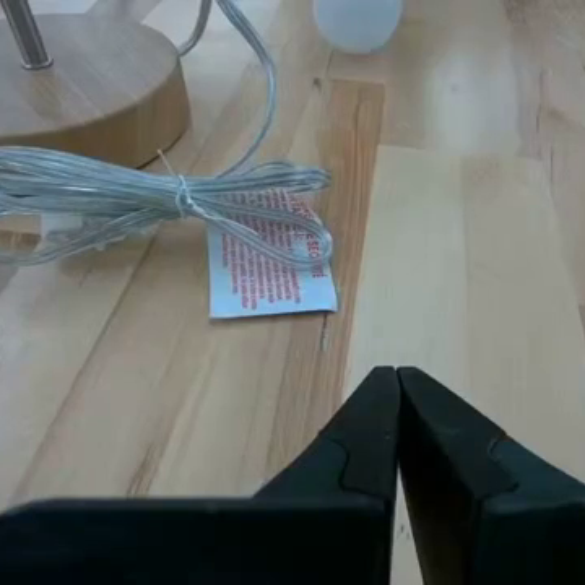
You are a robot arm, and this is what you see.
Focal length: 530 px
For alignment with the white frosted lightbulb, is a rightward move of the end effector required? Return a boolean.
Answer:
False
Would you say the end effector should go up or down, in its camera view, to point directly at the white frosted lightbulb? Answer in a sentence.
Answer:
In the wrist camera frame, the gripper points at the white frosted lightbulb by going up.
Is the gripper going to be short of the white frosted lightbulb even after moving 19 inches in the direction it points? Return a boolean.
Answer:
False
